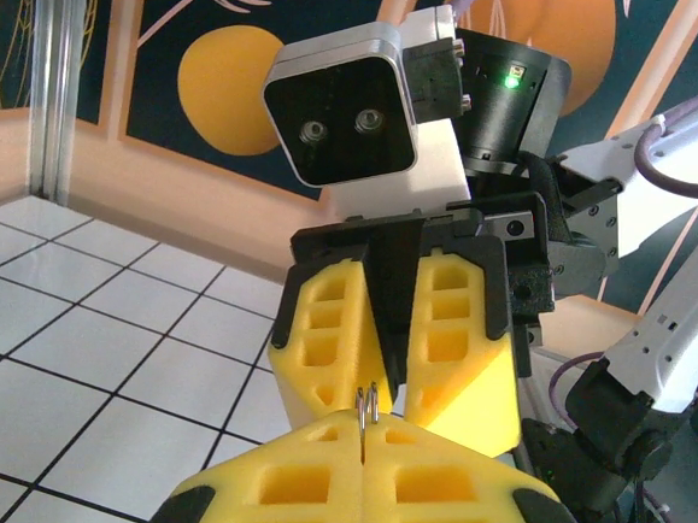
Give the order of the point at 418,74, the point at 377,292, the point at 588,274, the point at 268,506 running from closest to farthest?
the point at 268,506, the point at 418,74, the point at 377,292, the point at 588,274

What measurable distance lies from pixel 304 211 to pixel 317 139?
580 mm

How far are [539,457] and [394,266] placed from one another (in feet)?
1.451

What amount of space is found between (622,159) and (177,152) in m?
0.615

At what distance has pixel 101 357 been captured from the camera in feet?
1.473

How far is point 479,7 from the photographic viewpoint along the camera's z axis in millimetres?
612

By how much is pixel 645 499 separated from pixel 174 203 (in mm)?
725

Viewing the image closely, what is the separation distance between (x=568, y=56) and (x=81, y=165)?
2.374 feet

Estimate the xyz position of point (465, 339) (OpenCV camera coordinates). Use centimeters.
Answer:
(3.0, 2.0, 12.4)

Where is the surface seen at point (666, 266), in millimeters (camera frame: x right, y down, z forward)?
(482, 8, 716)

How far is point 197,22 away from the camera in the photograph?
650mm

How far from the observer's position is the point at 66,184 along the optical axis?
750 mm

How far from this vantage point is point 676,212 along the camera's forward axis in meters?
0.292

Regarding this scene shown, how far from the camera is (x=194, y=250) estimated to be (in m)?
0.765

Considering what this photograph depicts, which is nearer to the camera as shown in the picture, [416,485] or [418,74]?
[416,485]

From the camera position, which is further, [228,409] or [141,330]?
[141,330]

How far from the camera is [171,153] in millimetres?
719

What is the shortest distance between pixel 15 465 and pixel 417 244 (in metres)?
0.341

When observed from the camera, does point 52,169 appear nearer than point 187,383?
No

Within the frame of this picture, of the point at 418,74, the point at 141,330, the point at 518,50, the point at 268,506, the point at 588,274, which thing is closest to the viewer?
the point at 268,506

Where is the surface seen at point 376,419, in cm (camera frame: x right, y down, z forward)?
(0.5, 2.8, 8.5)

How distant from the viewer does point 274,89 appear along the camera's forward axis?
0.145m

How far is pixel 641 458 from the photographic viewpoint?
40.5cm
